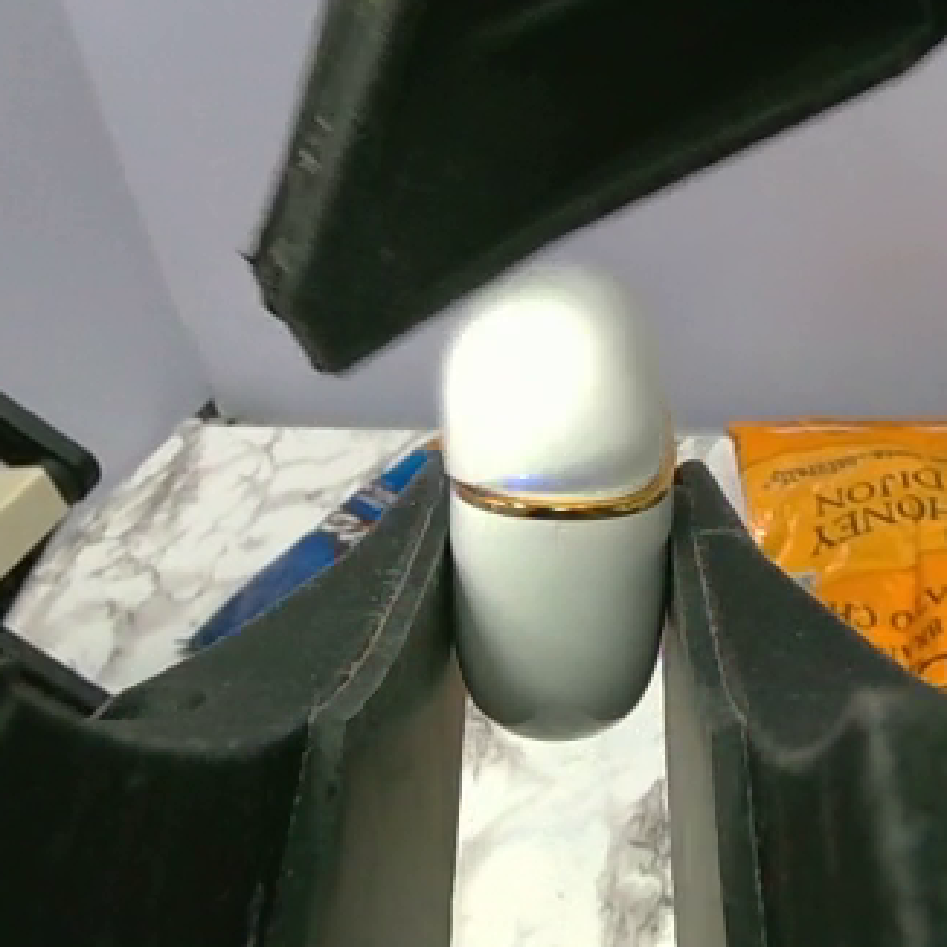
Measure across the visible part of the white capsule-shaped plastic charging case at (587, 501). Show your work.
True span ~ 2.1 cm
Edges: (452, 513), (669, 494)
Span in pixels = sqrt((669 - 452)**2 + (513 - 494)**2) = 218 px
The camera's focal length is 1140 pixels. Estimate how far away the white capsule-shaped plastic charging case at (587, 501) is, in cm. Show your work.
Distance from the camera = focal length * true span / span in pixels = 1140 * 2.1 / 218 = 11.0 cm
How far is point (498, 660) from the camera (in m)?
0.109
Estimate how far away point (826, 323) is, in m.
0.795
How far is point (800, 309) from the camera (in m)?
0.796
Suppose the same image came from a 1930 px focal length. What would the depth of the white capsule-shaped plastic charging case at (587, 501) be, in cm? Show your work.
Distance from the camera = focal length * true span / span in pixels = 1930 * 2.1 / 218 = 18.6 cm
